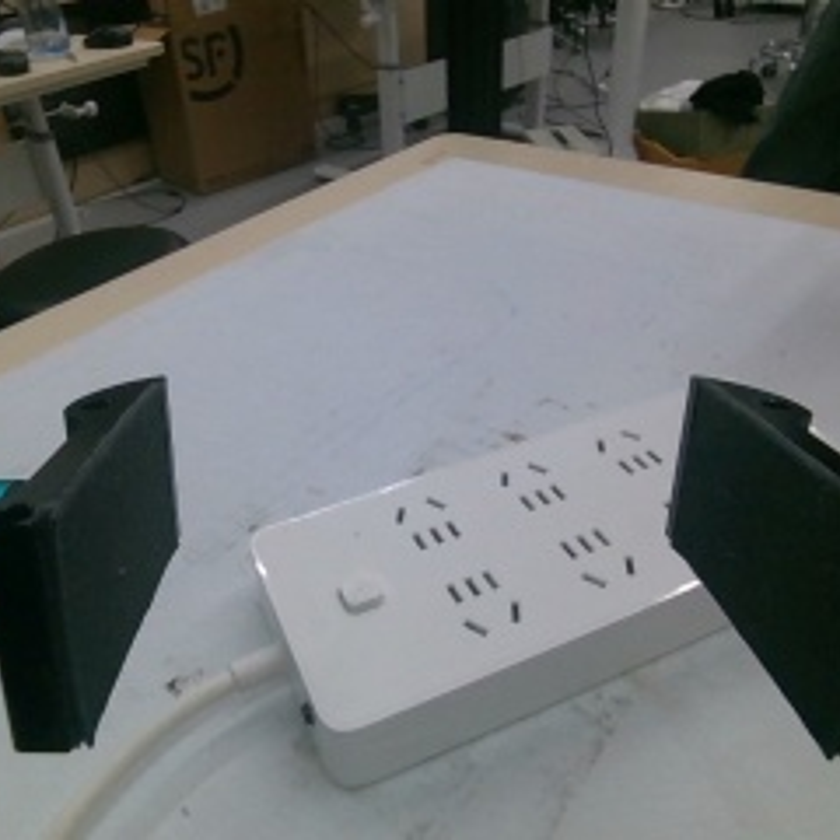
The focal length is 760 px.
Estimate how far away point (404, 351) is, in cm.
41.3
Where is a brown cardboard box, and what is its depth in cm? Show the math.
Location: (225, 89)
Edge pixels: (144, 102), (307, 80)
Apparent size = sqrt((307 - 144)^2 + (102 - 80)^2) = 164 px
Real size ≈ 58.5 cm
Depth = focal length * real size / apparent size = 760 * 58.5 / 164 = 271.1 cm
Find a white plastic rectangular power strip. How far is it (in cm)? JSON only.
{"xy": [484, 586], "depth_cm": 24.0}
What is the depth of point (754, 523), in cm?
9.1
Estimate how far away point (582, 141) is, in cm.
214.6
